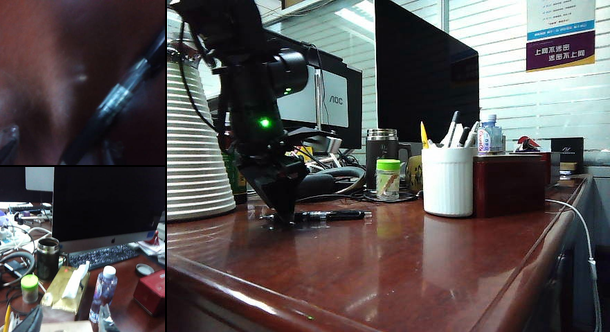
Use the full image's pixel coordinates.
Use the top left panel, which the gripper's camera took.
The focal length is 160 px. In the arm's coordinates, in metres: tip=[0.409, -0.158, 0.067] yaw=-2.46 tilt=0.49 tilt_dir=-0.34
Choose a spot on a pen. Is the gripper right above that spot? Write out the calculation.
Pen: pixel (117, 96)
Going straight down, the gripper lands at: (66, 136)
Error right in the image: about 0.032 m
Error up in the image: about 0.031 m
Image right, in the arm's axes = (cos(yaw), sin(yaw)) = (cos(-2.46), sin(-2.46)) = (-0.777, -0.630)
Image up, in the arm's axes = (-sin(yaw), cos(yaw)) = (0.630, -0.777)
Move = error right * image right + error up * image up = 0.032 * (-0.777, -0.630) + 0.031 * (0.630, -0.777) = (-0.005, -0.044) m
New position = tip + move = (0.409, -0.158) + (-0.005, -0.044) = (0.404, -0.202) m
Distance to move = sqrt((-0.005)^2 + (-0.044)^2) = 0.044 m
Lined up (within 0.02 m)? 0.044 >= 0.02, so no
